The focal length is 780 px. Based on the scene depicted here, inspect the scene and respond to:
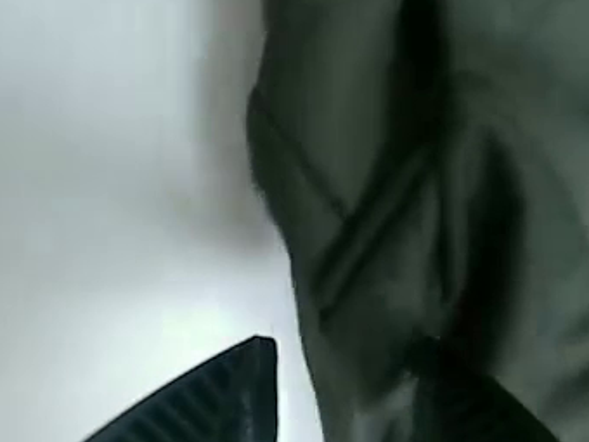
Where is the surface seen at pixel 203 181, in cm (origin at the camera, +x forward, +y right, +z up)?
(13.5, -1.6, 0.7)

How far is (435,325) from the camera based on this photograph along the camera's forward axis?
137 millimetres

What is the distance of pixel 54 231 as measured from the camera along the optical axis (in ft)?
0.44

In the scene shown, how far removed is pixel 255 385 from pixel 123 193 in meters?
0.04

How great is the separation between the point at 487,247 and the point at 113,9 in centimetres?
7.4

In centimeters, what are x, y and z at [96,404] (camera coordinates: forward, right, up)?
(14.1, -3.6, -3.3)

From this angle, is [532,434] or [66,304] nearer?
[532,434]

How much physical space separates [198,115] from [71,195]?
2.5 cm

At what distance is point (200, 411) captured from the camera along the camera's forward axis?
110mm

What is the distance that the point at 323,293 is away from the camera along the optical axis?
13.5 cm

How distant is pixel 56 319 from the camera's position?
13.7cm

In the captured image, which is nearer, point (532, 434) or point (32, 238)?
point (532, 434)

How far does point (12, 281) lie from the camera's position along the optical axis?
0.14m

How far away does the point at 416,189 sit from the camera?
0.435 feet

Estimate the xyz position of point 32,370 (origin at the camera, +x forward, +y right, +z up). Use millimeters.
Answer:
(138, -46, -26)

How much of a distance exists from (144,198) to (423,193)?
4.8 cm

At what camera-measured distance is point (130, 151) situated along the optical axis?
0.436 feet

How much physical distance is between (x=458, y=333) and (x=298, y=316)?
0.094 ft

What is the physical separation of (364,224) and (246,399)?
0.119 ft

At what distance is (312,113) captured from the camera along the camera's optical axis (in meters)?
0.13
